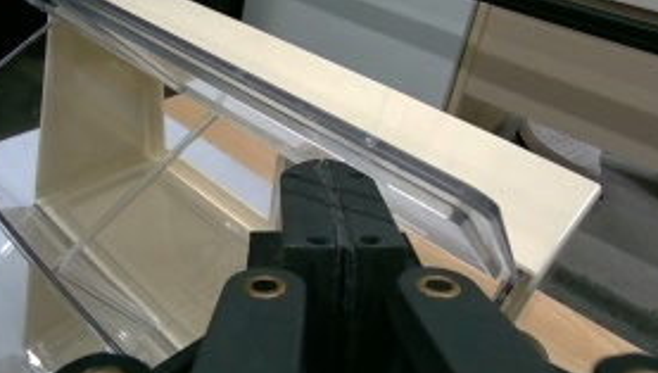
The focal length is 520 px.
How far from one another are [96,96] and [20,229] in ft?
0.396

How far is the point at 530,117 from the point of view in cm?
144.1

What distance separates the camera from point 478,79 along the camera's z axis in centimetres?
147.2

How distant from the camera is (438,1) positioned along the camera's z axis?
1.396 metres

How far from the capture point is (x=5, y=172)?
0.272 meters

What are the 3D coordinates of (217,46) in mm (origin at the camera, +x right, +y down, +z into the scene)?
(-53, -66, 237)

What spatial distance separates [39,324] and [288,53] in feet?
0.917

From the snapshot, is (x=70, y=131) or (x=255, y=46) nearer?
(x=255, y=46)

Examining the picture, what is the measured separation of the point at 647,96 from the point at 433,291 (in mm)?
1415

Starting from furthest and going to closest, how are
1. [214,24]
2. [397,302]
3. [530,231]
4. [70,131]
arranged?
[70,131] > [214,24] > [530,231] > [397,302]

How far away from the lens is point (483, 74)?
145.9 centimetres

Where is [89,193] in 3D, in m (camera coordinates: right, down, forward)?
(-0.155, 0.005, 0.321)

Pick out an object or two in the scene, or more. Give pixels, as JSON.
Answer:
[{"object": "clear lid", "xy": [250, 93]}]

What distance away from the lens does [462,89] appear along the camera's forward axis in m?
1.510

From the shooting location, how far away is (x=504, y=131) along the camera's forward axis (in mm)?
1872

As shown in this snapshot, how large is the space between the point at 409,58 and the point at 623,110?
55.1 centimetres

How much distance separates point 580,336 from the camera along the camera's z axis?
495mm

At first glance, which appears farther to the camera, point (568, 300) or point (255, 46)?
point (568, 300)
